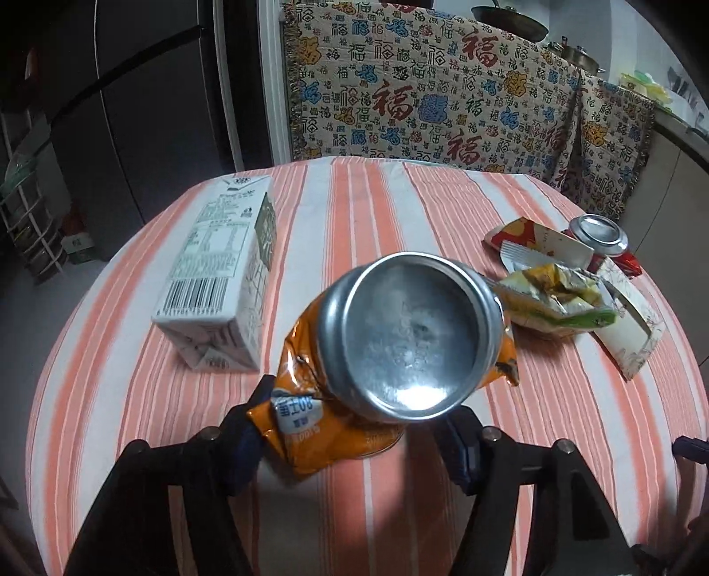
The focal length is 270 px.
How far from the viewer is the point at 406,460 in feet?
0.336

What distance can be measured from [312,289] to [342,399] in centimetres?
10.2

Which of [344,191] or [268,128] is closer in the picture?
[344,191]

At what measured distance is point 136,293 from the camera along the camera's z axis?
161 mm

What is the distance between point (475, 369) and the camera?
0.250 feet

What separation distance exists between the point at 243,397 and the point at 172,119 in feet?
2.820

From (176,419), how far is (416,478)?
0.401 feet

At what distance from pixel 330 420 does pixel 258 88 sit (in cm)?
77.0

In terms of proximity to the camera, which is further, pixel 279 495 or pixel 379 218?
pixel 379 218

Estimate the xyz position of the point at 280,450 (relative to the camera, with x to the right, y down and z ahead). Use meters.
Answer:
(-0.026, 0.056, 0.080)

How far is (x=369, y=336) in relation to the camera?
0.078m

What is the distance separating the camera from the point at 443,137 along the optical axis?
71.7cm

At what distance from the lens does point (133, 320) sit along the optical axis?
5.71 inches

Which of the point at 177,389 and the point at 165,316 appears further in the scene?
the point at 177,389

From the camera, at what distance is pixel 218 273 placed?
0.357 feet

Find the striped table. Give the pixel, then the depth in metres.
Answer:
(354,199), 0.245 metres

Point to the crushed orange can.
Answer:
(398, 341)

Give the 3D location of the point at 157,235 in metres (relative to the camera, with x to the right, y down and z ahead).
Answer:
(-0.190, -0.054, 0.210)

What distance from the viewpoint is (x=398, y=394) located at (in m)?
0.073
